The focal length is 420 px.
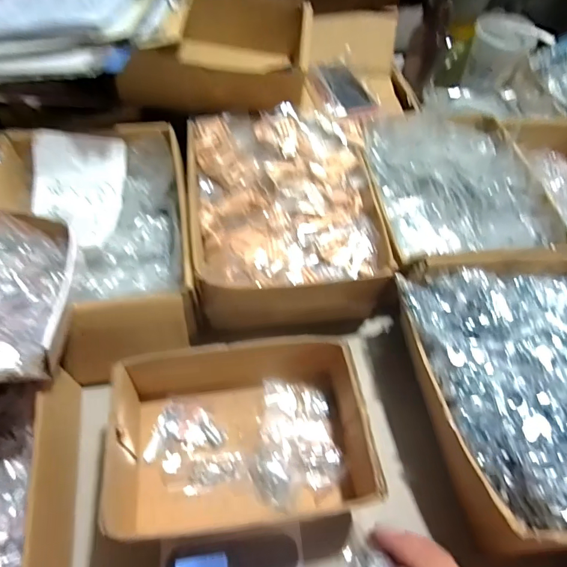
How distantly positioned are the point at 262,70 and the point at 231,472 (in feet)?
1.836

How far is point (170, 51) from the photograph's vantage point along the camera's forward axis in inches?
24.11

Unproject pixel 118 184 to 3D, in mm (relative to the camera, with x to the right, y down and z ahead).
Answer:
(-254, -153, 652)

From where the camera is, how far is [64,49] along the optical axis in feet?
1.838

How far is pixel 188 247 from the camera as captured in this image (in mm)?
537

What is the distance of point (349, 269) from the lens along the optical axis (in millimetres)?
583

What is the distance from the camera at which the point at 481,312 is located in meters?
0.496

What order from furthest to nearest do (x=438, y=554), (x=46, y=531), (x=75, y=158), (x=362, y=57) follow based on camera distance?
(x=362, y=57), (x=75, y=158), (x=438, y=554), (x=46, y=531)

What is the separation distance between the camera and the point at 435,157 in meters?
0.687

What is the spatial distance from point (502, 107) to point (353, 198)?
49.3cm

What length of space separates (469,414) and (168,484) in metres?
0.328

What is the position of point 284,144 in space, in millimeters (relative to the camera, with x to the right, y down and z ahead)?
(1, -206, 631)

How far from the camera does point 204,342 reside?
60.4 cm

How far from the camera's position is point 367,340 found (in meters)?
0.619

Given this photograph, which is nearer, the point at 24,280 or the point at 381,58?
the point at 24,280

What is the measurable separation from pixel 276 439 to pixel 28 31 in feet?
2.018

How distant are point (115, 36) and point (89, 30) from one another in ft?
0.102

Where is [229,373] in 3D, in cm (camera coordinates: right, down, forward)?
(-6.7, 11.2, 52.5)

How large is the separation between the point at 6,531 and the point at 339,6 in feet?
3.014

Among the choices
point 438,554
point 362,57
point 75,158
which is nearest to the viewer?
point 438,554

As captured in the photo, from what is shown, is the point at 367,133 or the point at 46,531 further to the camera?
the point at 367,133

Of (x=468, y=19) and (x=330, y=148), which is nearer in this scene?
(x=330, y=148)

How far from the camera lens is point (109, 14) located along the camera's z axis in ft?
1.882
